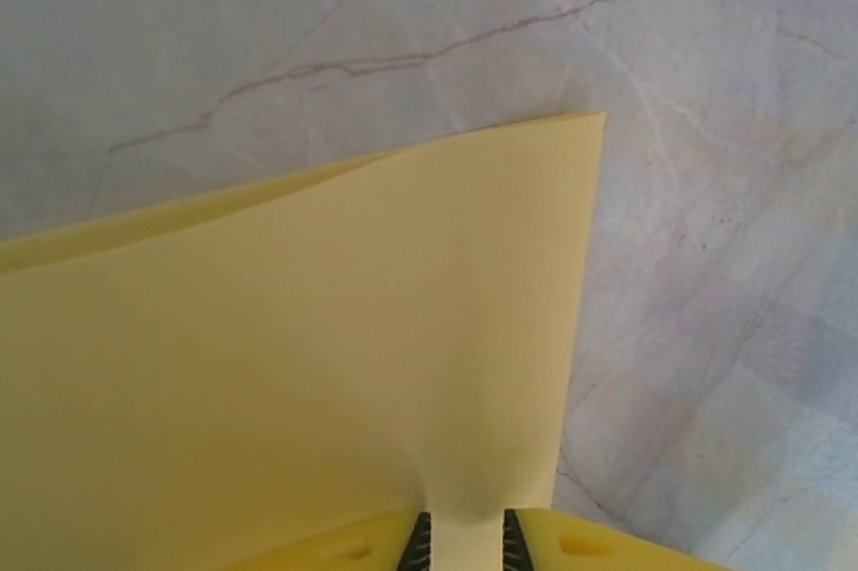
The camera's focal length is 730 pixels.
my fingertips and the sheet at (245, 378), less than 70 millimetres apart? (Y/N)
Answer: Y
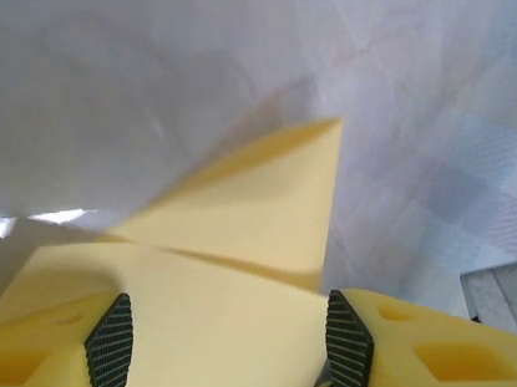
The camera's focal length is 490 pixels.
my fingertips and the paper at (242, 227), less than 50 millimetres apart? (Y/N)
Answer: Y
